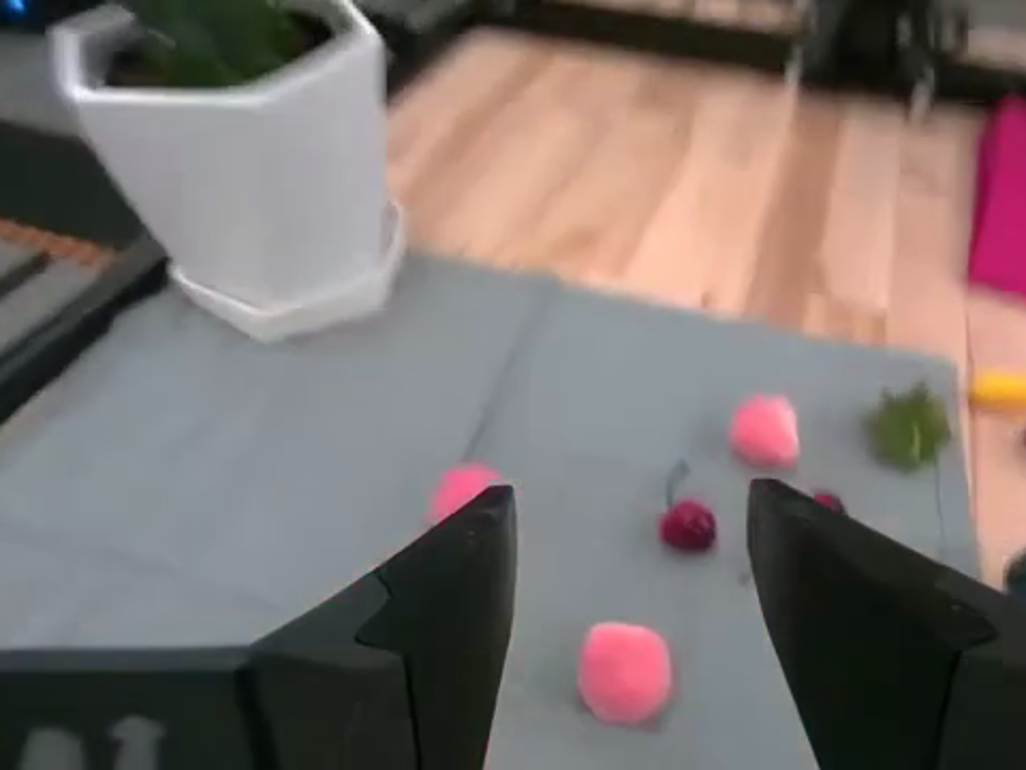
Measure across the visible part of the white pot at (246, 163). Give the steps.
Physical size ≈ 12.1 cm
Opposite edges: (114, 180), (384, 150)
Size in the image = √((384 - 114)² + (180 - 150)²) = 272 px
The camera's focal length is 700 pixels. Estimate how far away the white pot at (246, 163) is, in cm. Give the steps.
Depth = focal length · physical size / size in the image = 700 · 12.1 / 272 = 31.1 cm
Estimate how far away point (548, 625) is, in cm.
27.3
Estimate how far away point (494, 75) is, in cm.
61.1
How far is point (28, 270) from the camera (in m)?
1.837
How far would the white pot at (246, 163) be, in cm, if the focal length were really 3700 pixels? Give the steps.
Depth = focal length · physical size / size in the image = 3700 · 12.1 / 272 = 164.6 cm
